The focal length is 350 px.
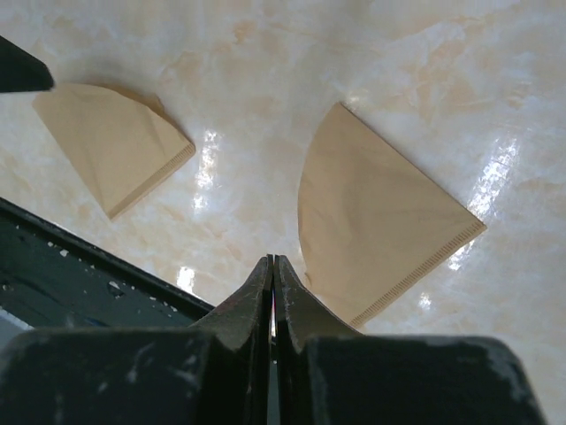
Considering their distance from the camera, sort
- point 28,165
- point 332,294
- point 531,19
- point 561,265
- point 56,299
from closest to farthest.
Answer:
point 531,19 → point 561,265 → point 332,294 → point 28,165 → point 56,299

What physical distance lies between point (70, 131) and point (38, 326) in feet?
0.766

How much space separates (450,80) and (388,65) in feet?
0.116

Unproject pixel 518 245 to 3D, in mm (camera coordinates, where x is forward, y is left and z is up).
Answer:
(202, -139, -18)

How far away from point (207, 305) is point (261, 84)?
0.184 metres

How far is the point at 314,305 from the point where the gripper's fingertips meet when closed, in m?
0.059

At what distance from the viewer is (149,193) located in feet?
0.932

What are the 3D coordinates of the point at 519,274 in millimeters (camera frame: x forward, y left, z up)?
(206, -143, -35)

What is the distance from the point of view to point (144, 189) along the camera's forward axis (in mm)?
282

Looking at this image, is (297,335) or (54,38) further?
(54,38)

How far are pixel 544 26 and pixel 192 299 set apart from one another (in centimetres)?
29.9

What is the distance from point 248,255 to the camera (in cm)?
26.8

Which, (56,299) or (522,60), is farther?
(56,299)

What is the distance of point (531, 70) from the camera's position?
0.178 metres

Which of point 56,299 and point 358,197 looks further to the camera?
point 56,299

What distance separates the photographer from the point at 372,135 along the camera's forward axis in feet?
0.699

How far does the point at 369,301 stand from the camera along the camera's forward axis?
243 millimetres

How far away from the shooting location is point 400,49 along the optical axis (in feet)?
0.643

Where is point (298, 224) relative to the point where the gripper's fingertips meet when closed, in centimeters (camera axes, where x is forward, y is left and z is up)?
(9.7, -1.5, 1.4)

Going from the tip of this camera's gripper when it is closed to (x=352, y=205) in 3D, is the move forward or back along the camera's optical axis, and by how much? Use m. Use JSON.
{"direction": "forward", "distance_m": 0.081}

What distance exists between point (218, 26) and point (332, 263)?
177 mm

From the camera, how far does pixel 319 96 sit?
21.8 cm

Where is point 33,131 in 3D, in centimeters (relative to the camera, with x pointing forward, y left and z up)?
(31.0, 22.6, 7.6)

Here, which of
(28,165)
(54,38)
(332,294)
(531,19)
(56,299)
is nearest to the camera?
(531,19)

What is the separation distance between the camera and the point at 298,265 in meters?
0.255

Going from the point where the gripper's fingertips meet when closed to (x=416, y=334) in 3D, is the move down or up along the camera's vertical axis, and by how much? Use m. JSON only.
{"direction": "down", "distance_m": 0.062}

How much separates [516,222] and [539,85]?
75 mm
